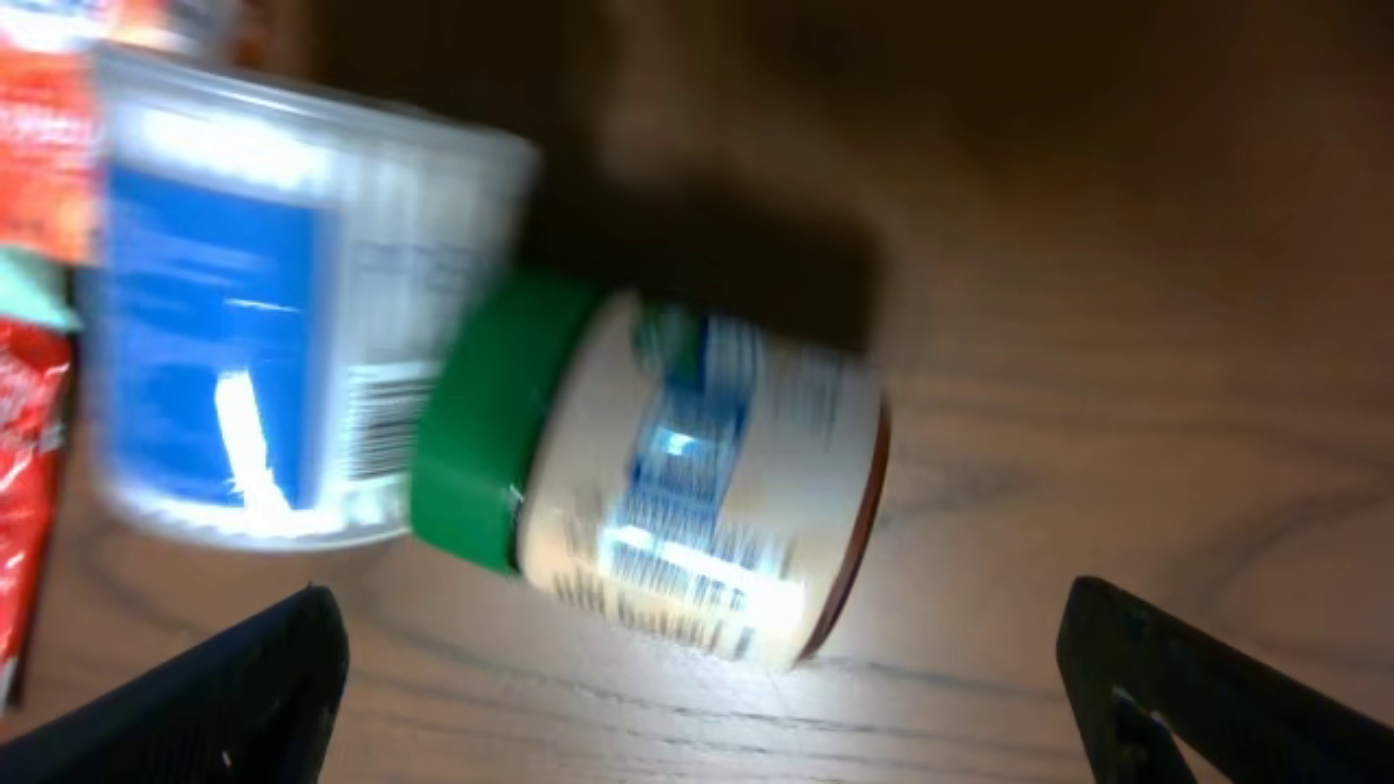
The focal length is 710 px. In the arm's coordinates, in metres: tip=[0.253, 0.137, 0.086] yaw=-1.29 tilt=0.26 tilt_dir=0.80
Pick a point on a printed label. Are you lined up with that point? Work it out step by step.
Printed label: at (704, 460)
Spot straight below the gripper: (710, 562)
Gap right in the image ~ -0.001 m
Gap up in the image ~ 0.017 m
Image right, in the arm's axes = (cos(yaw), sin(yaw)) = (cos(-1.29), sin(-1.29)) = (0.277, -0.961)
Image up, in the arm's axes = (-sin(yaw), cos(yaw)) = (0.961, 0.277)
Move = gap right * image right + gap up * image up = -0.001 * (0.277, -0.961) + 0.017 * (0.961, 0.277) = (0.016, 0.006) m
New position = tip + move = (0.253, 0.137) + (0.016, 0.006) = (0.269, 0.143) m
Length of the move = sqrt(0.016**2 + 0.006**2) = 0.017 m
Lined up (within 0.02 m)? 0.017 < 0.02, so yes
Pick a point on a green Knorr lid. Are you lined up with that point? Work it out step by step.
Green Knorr lid: at (519, 336)
Spot straight below the gripper: (710, 562)
Gap right in the image ~ -0.036 m
Gap up in the image ~ 0.036 m
Image right, in the arm's axes = (cos(yaw), sin(yaw)) = (cos(-1.29), sin(-1.29)) = (0.277, -0.961)
Image up, in the arm's axes = (-sin(yaw), cos(yaw)) = (0.961, 0.277)
Move = gap right * image right + gap up * image up = -0.036 * (0.277, -0.961) + 0.036 * (0.961, 0.277) = (0.025, 0.045) m
New position = tip + move = (0.253, 0.137) + (0.025, 0.045) = (0.278, 0.182) m
Length of the move = sqrt(0.025**2 + 0.045**2) = 0.051 m
Lined up (within 0.02 m)? 0.051 >= 0.02, so no
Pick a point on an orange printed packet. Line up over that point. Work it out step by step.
Orange printed packet: at (55, 79)
Spot straight below the gripper: (710, 562)
Gap right in the image ~ -0.154 m
Gap up in the image ~ 0.089 m
Image right, in the arm's axes = (cos(yaw), sin(yaw)) = (cos(-1.29), sin(-1.29)) = (0.277, -0.961)
Image up, in the arm's axes = (-sin(yaw), cos(yaw)) = (0.961, 0.277)
Move = gap right * image right + gap up * image up = -0.154 * (0.277, -0.961) + 0.089 * (0.961, 0.277) = (0.043, 0.173) m
New position = tip + move = (0.253, 0.137) + (0.043, 0.173) = (0.296, 0.310) m
Length of the move = sqrt(0.043**2 + 0.173**2) = 0.178 m
Already lined up (within 0.02 m)? 0.178 >= 0.02, so no
